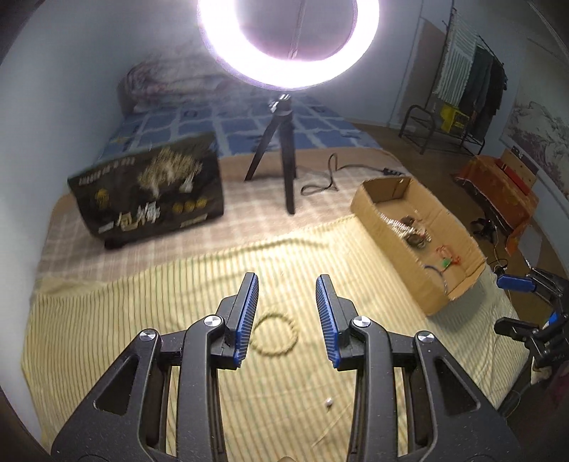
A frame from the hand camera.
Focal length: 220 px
Question: please estimate depth for the spot at pixel (357, 350)
Give it in centimeters. Number only.
Answer: 6.5

Question: Estimate the camera's range to the spot at pixel (296, 82). Give it in centimeters. Number only.
Answer: 27.0

Question: Check whether the spot at pixel (262, 281) lies at a greater depth than the spot at pixel (350, 151).
Answer: nope

Question: Need depth of the spot at pixel (447, 87) from the camera. Give it in centimeters. Number only.
Answer: 124.7

Question: Which of the spot at pixel (264, 257) and the spot at pixel (240, 390) is the camera farther from?
Answer: spot at pixel (264, 257)

Question: Give me the direct distance from the spot at pixel (296, 82) to the spot at pixel (447, 87). Give it in centimeters. Number only.
Answer: 199.4

Question: Taking depth into account, what's the distance between the spot at pixel (262, 281) and the spot at pixel (357, 350)? Give it in centimeters. Number only.
Answer: 23.4

